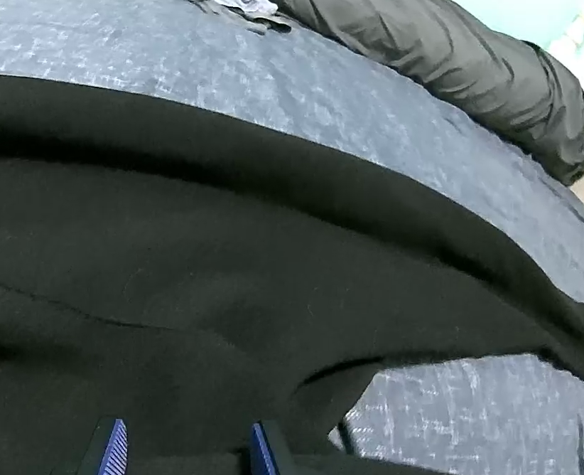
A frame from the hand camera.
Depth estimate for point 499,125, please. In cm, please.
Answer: approx. 96.8 cm
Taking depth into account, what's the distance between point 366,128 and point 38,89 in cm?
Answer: approx. 38.5 cm
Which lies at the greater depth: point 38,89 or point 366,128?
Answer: point 366,128
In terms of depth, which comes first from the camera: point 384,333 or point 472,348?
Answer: point 384,333
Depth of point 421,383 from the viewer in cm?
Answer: approx. 22.8 cm
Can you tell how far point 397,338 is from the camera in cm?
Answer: approx. 22.0 cm
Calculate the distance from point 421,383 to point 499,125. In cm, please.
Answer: approx. 93.4 cm
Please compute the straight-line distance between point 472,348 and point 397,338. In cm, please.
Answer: approx. 8.5 cm
